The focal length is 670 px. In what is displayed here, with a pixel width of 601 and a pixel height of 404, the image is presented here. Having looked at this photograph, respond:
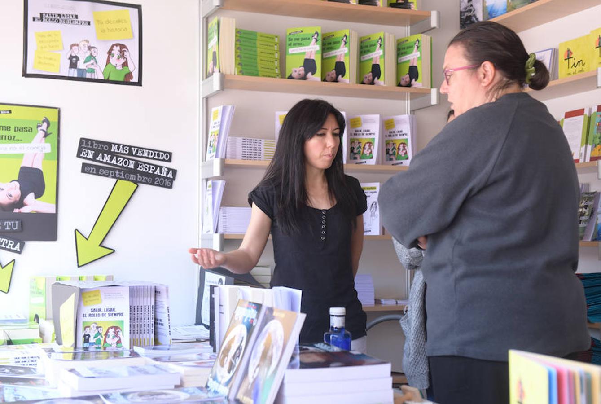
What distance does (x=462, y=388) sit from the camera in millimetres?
1528

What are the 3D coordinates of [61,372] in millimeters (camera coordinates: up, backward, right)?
(-399, -1557, -558)

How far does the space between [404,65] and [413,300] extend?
5.24 feet

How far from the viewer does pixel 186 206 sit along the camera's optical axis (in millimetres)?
3330

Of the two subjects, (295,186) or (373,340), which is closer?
(295,186)

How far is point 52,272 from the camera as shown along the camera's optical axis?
3.09m

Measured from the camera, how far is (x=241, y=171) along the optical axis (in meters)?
3.42

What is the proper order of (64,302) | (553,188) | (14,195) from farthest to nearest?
(14,195), (64,302), (553,188)

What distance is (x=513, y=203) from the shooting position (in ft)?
4.88

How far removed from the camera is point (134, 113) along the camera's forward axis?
326cm

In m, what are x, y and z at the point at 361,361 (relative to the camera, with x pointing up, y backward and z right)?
(-0.31, -1.30, 0.12)

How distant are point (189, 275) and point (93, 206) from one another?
1.88ft

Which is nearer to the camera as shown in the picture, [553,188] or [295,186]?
[553,188]

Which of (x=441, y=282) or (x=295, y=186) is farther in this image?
(x=295, y=186)

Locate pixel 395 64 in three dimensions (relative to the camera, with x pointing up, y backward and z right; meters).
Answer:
(0.75, -3.62, 0.51)

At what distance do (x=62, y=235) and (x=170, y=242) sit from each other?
0.51 metres

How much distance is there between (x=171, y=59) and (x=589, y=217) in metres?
2.14

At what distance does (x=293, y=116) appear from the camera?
2.53 m

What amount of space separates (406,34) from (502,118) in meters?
2.42

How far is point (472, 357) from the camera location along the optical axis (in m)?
1.49

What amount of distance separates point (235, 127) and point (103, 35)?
78 cm

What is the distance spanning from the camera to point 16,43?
10.1ft

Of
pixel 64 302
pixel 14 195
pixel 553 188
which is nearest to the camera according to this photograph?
pixel 553 188
